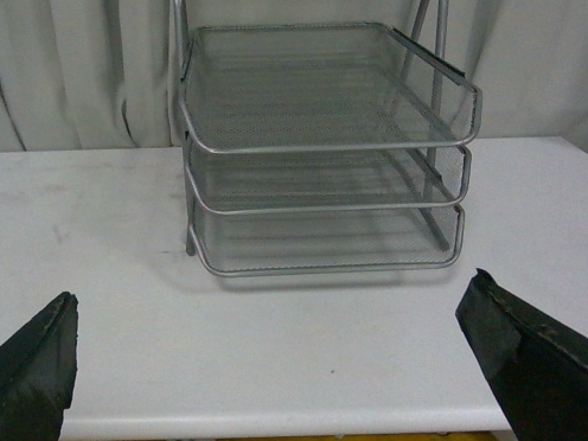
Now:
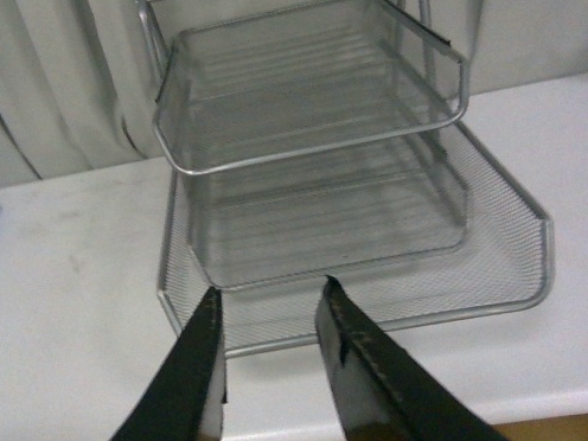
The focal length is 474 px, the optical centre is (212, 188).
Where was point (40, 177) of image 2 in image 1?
[25, 148]
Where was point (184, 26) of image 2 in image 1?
[204, 23]
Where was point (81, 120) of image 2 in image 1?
[82, 95]
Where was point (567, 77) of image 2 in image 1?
[539, 137]
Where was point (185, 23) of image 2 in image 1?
[206, 20]
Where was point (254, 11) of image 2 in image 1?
[272, 21]
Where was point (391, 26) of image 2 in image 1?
[399, 58]
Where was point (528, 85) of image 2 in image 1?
[505, 138]
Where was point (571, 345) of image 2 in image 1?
hidden
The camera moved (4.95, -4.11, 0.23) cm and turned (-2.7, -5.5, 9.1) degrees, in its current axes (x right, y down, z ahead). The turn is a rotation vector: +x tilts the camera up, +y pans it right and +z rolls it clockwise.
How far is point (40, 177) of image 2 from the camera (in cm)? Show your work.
In image 1: (25, 148)
Lens distortion: small
With the camera's turn undone = (25, 148) rotated by (2.7, 5.5, -9.1) degrees = (70, 153)
Parallax in x = 70 - 40 = 30 px
Pixels from centre = 70 - 212 = -142 px
Depth = (focal length · move right - pixels from centre · move ahead) / parallax = (474 · 4.95 - (-142) · 0.23) / 30 = (2346.3 - (-32.66)) / 30 = 2378.96 / 30 = 79.3 cm
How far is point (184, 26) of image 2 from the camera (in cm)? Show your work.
In image 1: (204, 23)
Lens distortion: small
With the camera's turn undone = (204, 23) rotated by (2.7, 5.5, -9.1) degrees = (221, -3)
Parallax in x = 221 - 184 = 37 px
Pixels from centre = 221 - 212 = 9 px
Depth = (focal length · move right - pixels from centre · move ahead) / parallax = (474 · 4.95 - 9 · 0.23) / 37 = (2346.3 - 2.07) / 37 = 2344.23 / 37 = 63.4 cm
